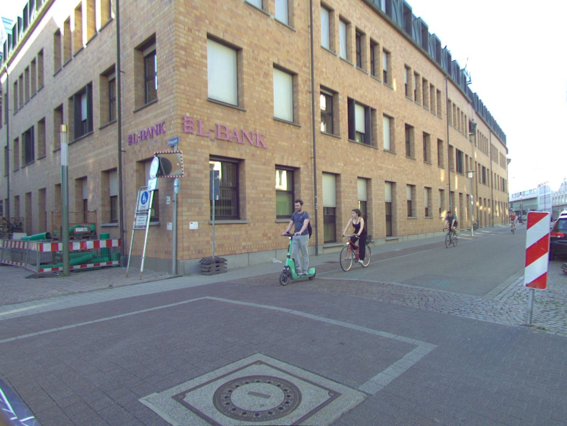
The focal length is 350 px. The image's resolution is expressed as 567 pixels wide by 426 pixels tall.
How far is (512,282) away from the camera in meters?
7.88

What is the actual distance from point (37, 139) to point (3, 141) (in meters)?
9.66

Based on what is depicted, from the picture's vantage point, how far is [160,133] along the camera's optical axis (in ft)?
35.2

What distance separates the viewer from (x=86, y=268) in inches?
448

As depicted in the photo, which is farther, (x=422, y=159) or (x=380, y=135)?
(x=422, y=159)

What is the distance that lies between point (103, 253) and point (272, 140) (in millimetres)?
7845

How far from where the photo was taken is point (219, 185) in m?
10.3

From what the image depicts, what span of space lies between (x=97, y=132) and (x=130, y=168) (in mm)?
3388

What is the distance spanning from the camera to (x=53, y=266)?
12177 millimetres

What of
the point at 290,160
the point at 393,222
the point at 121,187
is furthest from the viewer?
the point at 393,222

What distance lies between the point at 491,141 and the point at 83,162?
164 ft

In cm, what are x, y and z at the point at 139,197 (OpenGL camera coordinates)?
(-416, 43, -1017)

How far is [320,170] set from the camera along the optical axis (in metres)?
15.3

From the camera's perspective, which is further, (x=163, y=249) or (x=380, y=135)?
(x=380, y=135)

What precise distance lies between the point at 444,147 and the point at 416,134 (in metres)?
5.90

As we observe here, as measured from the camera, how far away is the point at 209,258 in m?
10.8

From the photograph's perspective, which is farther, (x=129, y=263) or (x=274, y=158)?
(x=274, y=158)

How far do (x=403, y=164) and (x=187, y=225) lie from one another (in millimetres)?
15778

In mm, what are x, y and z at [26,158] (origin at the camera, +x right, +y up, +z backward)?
(-16199, 3306, -22022)

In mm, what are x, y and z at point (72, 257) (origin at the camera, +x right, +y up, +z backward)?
(-6852, -1422, -11416)

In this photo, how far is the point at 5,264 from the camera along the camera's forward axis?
13453 mm

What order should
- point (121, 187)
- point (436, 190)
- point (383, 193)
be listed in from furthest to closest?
point (436, 190), point (383, 193), point (121, 187)

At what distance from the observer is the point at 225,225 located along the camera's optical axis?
37.2 feet
